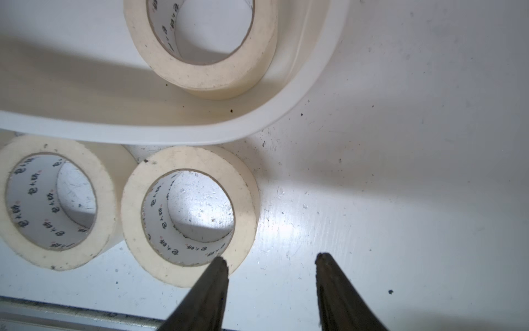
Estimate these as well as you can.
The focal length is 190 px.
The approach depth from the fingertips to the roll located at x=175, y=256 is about 5.1 centimetres.
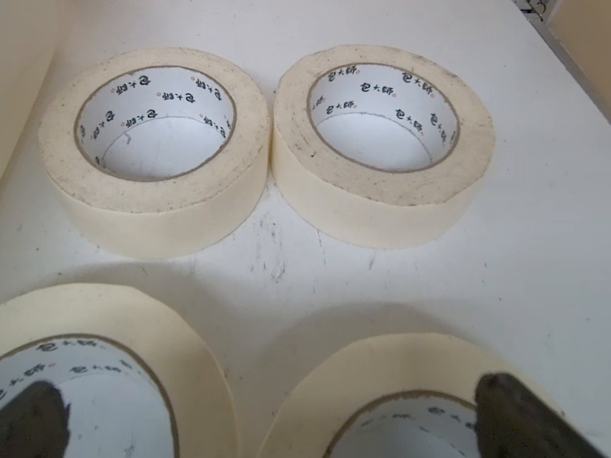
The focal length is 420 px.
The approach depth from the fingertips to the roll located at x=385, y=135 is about 18.7 centimetres.
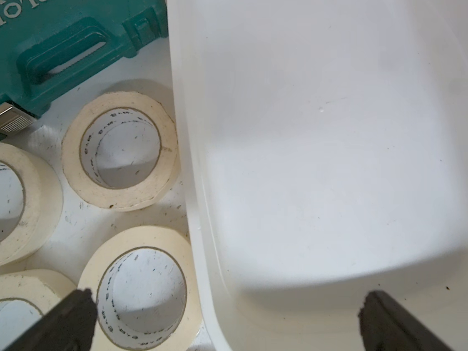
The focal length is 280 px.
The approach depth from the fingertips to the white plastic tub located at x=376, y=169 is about 21.4 centimetres.
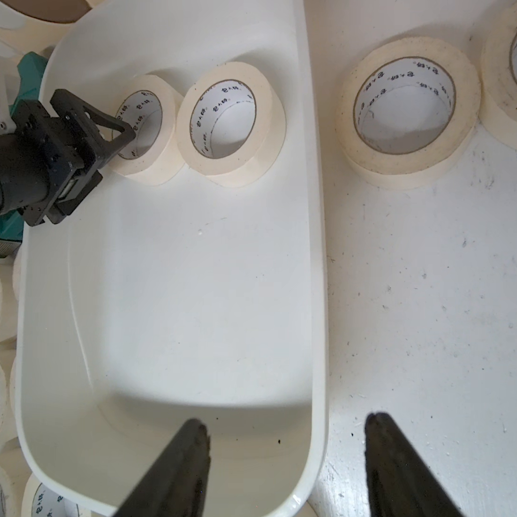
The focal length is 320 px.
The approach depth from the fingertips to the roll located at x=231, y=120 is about 33.2 centimetres.
